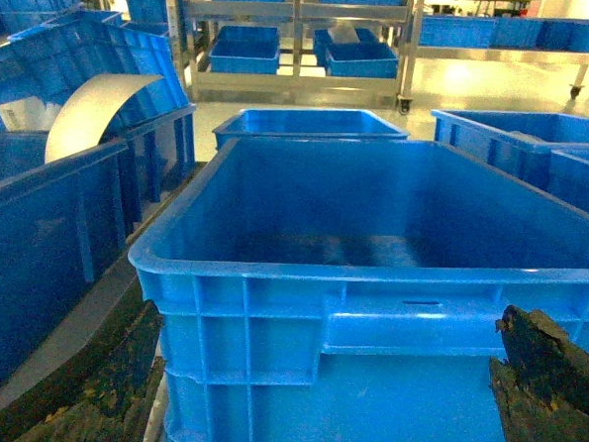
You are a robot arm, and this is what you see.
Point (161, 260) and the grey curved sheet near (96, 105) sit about 42.3 centimeters from each other.
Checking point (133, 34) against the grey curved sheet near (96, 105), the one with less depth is the grey curved sheet near (96, 105).
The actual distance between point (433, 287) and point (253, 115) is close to 87.8 centimeters.
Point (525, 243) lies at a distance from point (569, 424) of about 33.5 centimeters.
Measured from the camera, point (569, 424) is 7.2 centimeters away.
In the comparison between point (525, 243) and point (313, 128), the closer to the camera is point (525, 243).
